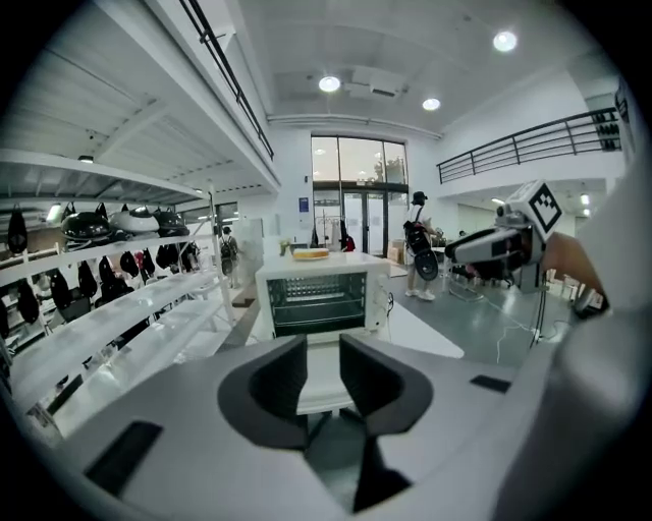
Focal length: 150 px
Input: Can you tell how far the spot at (451, 222) is from the camera?
Output: 4.94 m.
Input: Could you estimate how far the spot at (456, 214) is from the camera?
Output: 4.90 m.
Input: Is the spot at (373, 244) less than 10 m away from where the picture was taken?
Output: Yes.
Input: Which object has the greater depth, the spot at (423, 131) or the spot at (338, 321)?
Output: The spot at (423, 131).
Input: how far is the spot at (338, 321) from the spot at (403, 189) in real life
Output: 5.85 m.
Input: Could you estimate how far the spot at (403, 189) is from the camera?
Output: 4.85 m.
Input: What's the z-distance of the spot at (463, 203) from the camera?
Output: 4.61 m.
